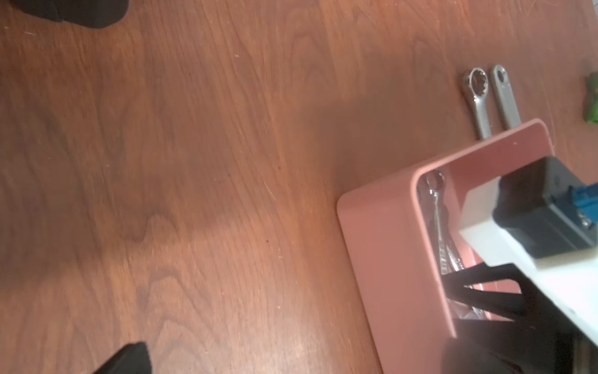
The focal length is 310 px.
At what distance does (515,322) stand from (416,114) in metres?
0.169

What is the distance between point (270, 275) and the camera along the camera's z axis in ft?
0.687

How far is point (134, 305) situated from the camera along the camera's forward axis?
17.2 centimetres

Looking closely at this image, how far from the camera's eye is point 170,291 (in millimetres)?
181

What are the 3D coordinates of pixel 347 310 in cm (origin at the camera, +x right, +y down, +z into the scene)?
(3.5, 8.4, 23.5)

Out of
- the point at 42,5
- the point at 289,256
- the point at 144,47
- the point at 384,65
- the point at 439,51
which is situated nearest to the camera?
the point at 42,5

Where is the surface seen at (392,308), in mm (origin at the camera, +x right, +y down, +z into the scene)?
(61, 74, 211)

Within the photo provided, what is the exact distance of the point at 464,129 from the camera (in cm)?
32.0

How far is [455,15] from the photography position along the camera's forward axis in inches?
13.04

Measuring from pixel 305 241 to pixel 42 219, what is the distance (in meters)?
0.148

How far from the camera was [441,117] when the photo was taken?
0.305 metres

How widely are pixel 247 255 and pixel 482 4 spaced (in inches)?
15.01

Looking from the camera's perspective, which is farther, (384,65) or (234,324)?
(384,65)

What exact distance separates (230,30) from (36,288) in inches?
6.83

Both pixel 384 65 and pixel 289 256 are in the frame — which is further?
pixel 384 65

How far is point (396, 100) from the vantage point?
27.7 cm

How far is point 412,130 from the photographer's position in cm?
28.4

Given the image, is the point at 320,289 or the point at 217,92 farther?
the point at 320,289

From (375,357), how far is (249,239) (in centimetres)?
13.2

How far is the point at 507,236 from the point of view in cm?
16.7

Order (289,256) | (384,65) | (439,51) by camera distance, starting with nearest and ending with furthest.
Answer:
(289,256) < (384,65) < (439,51)

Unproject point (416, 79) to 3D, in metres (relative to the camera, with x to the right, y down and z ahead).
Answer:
(0.112, -0.096, 0.292)

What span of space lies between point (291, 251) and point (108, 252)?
0.353ft
